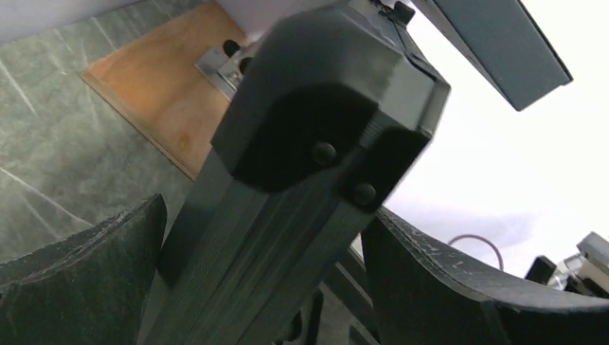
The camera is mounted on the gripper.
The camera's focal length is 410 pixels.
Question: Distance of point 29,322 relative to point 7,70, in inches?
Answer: About 12.6 inches, straight-line.

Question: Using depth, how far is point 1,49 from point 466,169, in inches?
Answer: roughly 32.3 inches

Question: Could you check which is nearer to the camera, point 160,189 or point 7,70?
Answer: Point 7,70, it seems.

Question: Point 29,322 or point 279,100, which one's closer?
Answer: point 29,322

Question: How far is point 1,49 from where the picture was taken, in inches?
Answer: Depth: 12.2 inches.

